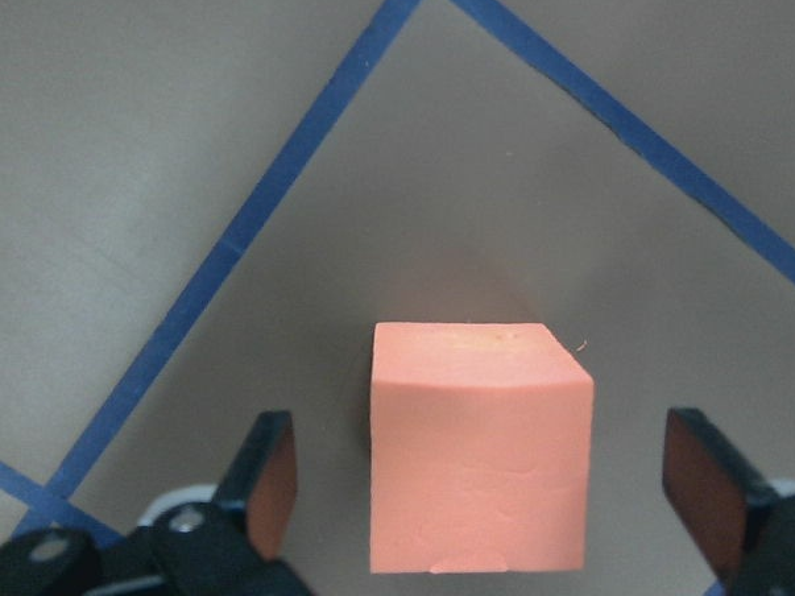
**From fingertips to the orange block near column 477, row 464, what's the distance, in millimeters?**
22mm

